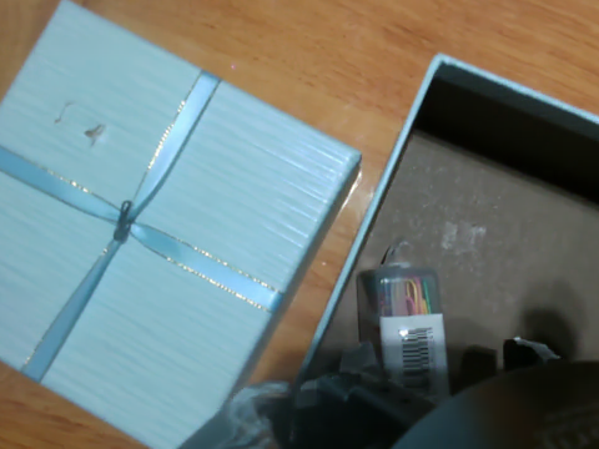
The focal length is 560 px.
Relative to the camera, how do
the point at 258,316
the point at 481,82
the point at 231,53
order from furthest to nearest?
the point at 231,53 → the point at 258,316 → the point at 481,82

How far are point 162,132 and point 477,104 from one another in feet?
0.43

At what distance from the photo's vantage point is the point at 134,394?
0.777ft

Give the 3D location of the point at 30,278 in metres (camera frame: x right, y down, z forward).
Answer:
(-0.112, 0.023, 0.247)

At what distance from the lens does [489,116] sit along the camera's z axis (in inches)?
8.86

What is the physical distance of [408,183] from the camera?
0.872ft

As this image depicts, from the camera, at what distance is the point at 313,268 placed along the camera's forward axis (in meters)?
0.27

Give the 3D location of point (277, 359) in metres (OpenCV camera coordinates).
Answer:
(-0.010, 0.063, 0.266)

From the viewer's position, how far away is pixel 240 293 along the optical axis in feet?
0.78

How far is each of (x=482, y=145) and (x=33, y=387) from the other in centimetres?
24.0

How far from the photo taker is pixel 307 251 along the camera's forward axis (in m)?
0.24

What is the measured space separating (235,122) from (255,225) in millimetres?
45

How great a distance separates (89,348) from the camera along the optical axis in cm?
24.1

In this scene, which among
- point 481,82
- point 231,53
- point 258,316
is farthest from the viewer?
point 231,53

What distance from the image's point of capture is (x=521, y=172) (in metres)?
0.26

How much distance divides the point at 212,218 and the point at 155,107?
0.06 metres

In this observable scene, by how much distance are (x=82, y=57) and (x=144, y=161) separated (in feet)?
0.18

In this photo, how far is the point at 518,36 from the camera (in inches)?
10.67

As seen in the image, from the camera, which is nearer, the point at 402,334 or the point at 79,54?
the point at 402,334

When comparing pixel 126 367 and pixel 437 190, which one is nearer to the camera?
pixel 126 367

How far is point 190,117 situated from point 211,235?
0.171 ft

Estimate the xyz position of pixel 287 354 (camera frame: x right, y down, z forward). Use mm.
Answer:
(-5, 61, 266)

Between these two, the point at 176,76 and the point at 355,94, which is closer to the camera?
the point at 176,76
